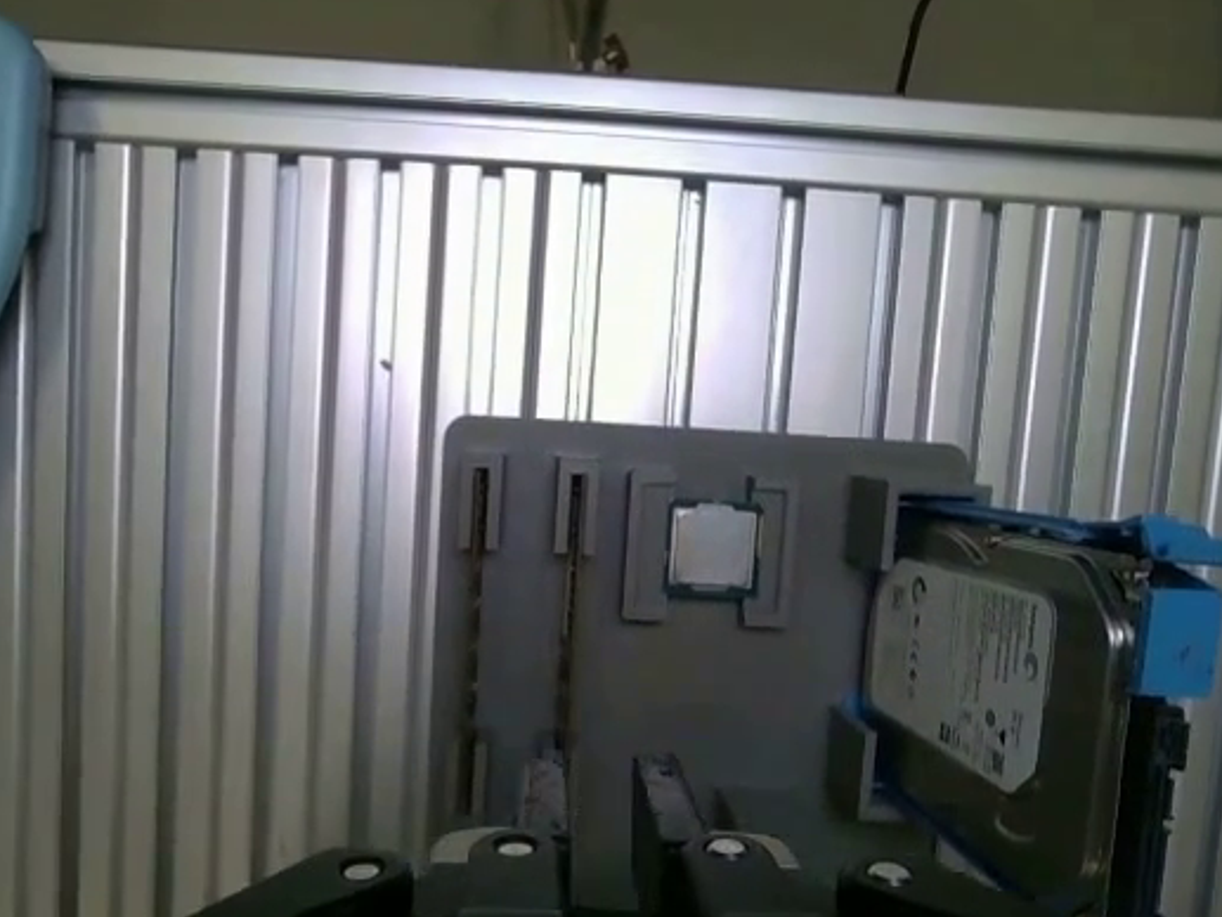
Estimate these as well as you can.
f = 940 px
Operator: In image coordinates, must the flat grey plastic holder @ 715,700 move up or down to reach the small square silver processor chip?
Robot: up
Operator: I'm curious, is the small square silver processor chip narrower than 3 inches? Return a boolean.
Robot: true
